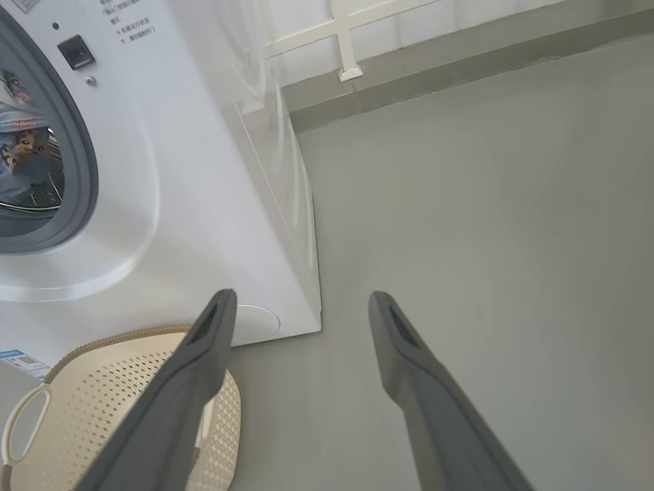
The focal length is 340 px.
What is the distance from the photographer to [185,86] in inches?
9.93

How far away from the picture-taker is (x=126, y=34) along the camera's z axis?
22.3cm

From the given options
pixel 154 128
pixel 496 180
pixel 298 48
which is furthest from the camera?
pixel 298 48

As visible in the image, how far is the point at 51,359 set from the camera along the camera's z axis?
1.695 feet

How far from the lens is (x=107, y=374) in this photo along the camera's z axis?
1.559 ft

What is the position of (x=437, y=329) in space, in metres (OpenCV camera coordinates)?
(0.151, 0.116, 0.475)

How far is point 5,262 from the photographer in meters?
0.38

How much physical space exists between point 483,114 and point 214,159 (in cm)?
76.0

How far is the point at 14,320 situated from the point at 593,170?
97.1cm

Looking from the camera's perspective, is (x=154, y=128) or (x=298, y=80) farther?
(x=298, y=80)

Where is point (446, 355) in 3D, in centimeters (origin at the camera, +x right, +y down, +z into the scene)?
(15.3, 14.2, 44.5)

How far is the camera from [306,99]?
0.96 meters

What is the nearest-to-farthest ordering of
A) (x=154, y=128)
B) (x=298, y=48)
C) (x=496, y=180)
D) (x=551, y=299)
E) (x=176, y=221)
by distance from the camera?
(x=154, y=128), (x=176, y=221), (x=551, y=299), (x=496, y=180), (x=298, y=48)

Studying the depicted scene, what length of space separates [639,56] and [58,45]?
3.850ft

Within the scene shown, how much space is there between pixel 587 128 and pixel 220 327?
0.85 metres

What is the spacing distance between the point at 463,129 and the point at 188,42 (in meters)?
0.72

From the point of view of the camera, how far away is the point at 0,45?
22.4cm

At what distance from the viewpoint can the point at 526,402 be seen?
386 millimetres

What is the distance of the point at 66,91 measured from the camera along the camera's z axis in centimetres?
25.9

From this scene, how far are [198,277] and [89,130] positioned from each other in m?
0.20

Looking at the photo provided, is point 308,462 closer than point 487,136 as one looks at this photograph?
Yes

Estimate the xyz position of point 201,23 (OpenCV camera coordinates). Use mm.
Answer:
(-104, -185, 263)

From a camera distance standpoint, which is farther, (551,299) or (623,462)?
(551,299)
